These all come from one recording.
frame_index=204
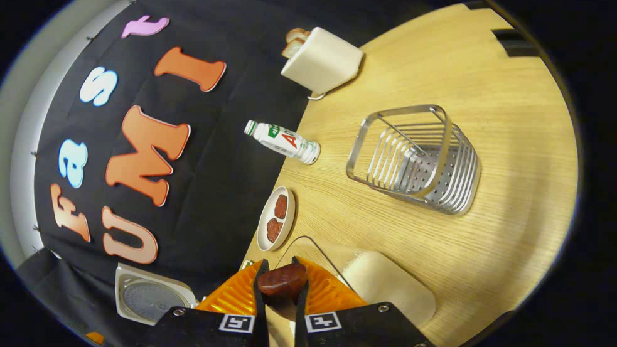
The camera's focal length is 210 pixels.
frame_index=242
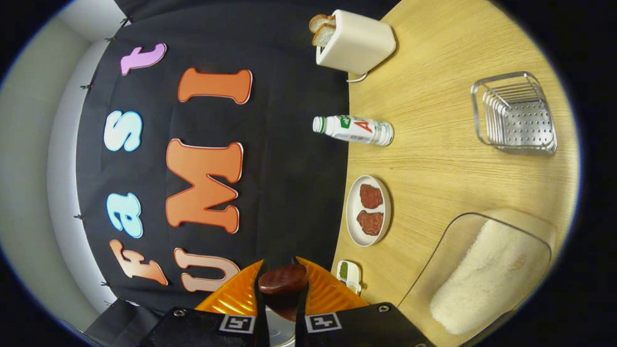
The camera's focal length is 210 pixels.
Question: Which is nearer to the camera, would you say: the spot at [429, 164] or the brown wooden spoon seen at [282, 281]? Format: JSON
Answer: {"value": "brown wooden spoon seen at [282, 281]"}

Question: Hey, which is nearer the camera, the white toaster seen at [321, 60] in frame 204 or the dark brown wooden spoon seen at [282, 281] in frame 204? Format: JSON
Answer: {"value": "dark brown wooden spoon"}

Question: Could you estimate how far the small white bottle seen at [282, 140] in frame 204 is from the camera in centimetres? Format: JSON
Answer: {"value_cm": 42.6}

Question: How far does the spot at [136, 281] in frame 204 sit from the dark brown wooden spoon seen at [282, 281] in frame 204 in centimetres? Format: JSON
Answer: {"value_cm": 48.6}

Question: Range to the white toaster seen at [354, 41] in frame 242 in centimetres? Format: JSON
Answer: {"value_cm": 33.5}

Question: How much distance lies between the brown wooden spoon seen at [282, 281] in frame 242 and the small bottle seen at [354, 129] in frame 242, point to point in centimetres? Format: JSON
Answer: {"value_cm": 36.7}

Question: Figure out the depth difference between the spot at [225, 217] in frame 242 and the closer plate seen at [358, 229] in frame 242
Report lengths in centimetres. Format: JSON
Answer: {"value_cm": 14.1}

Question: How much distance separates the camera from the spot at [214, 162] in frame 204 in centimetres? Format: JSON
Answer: {"value_cm": 69.9}

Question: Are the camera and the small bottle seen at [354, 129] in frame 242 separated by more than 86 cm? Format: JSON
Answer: {"value": false}

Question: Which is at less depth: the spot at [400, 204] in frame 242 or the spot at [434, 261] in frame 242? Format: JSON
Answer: {"value": "spot at [434, 261] in frame 242"}

